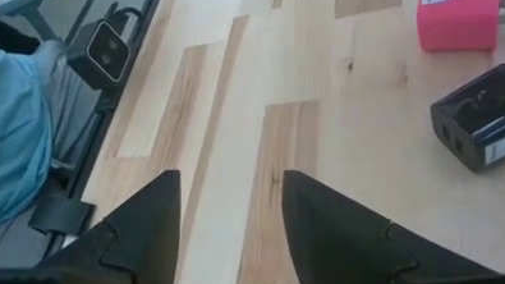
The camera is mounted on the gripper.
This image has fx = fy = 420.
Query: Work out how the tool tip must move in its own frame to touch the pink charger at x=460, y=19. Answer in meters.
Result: right: 0.136 meters, up: 0.025 meters, forward: 0.135 meters
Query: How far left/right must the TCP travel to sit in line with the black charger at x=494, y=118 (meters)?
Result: right: 0.123 meters
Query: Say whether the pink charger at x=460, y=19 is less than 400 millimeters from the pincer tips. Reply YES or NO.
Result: YES
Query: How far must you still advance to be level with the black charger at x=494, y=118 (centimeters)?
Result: 7.5 centimeters
